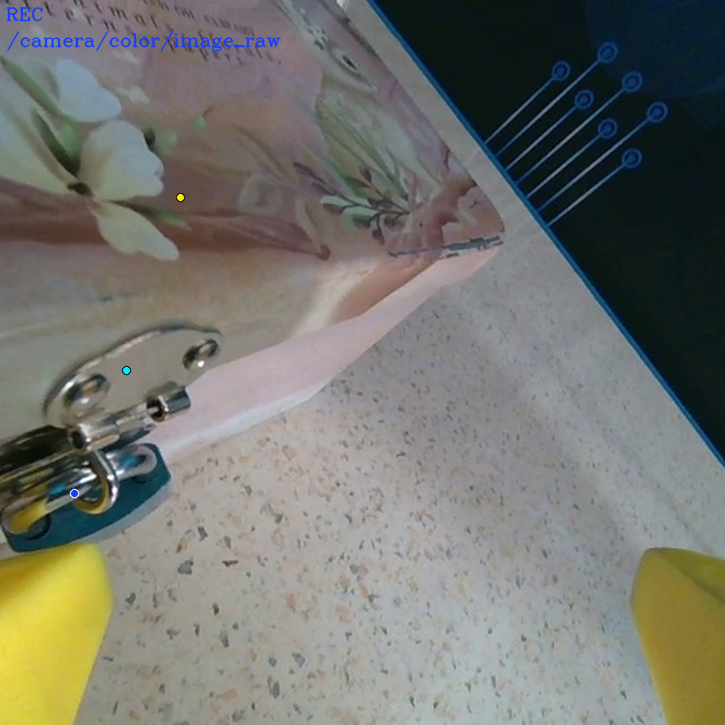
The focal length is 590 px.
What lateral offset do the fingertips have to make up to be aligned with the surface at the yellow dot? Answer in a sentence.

Laterally, the surface at the yellow dot lies away from the gripper tips by 2.5 centimeters left.

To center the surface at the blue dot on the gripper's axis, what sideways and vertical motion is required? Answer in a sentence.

The gripper is lined up with the surface at the blue dot once it moves 4.0 centimeters left and 2.0 centimeters up.

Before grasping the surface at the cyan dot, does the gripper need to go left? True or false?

true

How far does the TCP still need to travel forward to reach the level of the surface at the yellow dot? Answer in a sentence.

The approach depth from the fingertips to the surface at the yellow dot is about 1.2 centimeters.

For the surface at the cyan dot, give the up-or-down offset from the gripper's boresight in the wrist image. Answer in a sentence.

On the wrist cam picture, the surface at the cyan dot is away from where the fingers aim, vertically, by 3.9 centimeters up.

